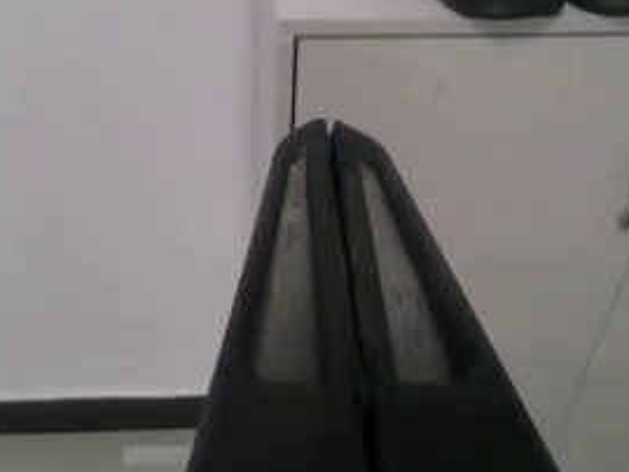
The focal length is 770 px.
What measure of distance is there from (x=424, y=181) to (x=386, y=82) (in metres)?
0.065

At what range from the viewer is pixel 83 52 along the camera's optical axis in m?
0.583

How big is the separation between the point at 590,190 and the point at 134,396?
0.589 meters

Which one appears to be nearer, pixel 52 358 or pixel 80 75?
pixel 80 75

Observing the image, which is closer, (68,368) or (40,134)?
(40,134)

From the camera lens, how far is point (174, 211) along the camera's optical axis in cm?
69.2

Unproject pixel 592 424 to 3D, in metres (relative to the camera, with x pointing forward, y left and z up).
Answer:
(0.581, -0.201, -0.136)

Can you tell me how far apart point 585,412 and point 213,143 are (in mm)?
356

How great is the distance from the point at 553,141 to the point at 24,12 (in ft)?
1.302

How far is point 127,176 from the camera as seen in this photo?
66.2 centimetres

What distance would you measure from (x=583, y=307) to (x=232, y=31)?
322 millimetres

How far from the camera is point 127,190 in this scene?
0.671m

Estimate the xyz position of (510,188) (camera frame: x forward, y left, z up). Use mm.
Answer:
(415, -104, 26)

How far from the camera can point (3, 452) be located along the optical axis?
85.1 cm

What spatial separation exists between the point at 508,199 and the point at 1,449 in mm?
681

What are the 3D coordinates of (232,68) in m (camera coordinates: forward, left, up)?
(0.606, 0.067, 0.135)

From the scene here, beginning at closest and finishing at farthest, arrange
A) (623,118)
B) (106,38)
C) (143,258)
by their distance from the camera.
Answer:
(623,118) → (106,38) → (143,258)

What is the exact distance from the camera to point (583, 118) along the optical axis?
0.391 m

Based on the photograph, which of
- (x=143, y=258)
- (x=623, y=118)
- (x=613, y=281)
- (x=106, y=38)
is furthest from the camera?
(x=143, y=258)

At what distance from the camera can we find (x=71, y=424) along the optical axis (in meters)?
0.859

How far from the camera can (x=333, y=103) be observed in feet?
1.188

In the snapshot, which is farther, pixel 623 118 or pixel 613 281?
pixel 613 281

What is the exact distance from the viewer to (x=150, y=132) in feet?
2.082
